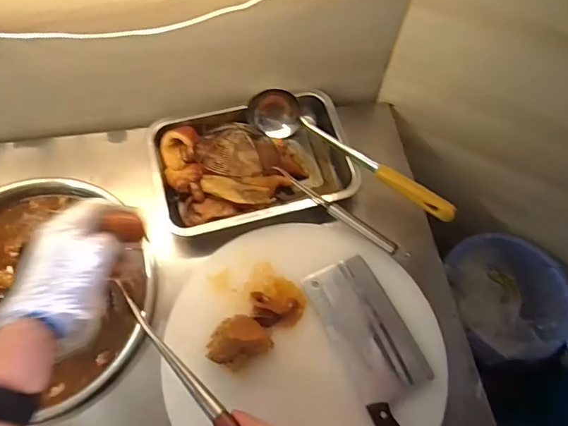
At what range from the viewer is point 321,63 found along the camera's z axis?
817 mm

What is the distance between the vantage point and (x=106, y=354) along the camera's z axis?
61.4cm

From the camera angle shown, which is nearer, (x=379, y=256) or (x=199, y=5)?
(x=199, y=5)

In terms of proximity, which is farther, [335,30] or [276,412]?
[335,30]

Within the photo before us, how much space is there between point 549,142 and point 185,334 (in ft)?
3.503

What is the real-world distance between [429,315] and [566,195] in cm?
72.8

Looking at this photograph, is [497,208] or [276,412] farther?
[497,208]

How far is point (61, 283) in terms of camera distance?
39.2cm

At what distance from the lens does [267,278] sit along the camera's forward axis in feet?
2.123

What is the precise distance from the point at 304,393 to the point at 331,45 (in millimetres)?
569

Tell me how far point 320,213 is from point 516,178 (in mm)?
829

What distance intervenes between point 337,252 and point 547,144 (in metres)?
0.838

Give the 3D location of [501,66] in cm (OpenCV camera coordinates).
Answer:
(64.5, -43.5, 136.9)

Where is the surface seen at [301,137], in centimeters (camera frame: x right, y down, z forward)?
(3.0, -13.2, 79.2)

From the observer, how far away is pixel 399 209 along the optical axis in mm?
738

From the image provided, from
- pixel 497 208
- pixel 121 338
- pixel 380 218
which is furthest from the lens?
pixel 497 208

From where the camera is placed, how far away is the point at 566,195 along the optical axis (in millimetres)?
1125

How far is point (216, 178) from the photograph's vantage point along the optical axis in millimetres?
706

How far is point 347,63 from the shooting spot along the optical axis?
0.795 m

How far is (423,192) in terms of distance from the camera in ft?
2.156

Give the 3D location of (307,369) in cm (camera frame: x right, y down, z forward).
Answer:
(3.1, 20.5, 59.7)

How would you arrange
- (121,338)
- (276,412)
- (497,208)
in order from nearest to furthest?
(276,412) < (121,338) < (497,208)

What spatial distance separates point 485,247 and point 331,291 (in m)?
0.432
